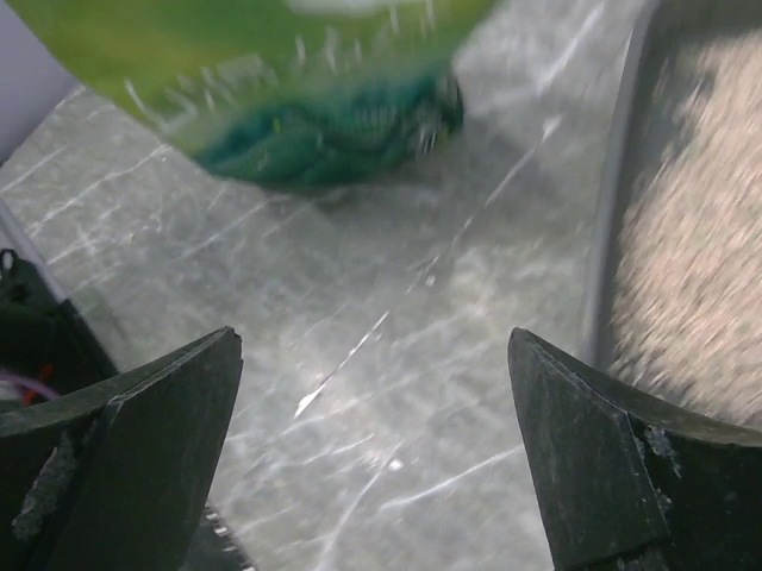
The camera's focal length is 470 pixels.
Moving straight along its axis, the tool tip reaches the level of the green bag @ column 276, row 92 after 14.1 cm.
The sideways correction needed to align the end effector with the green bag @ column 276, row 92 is 5.3 cm left.
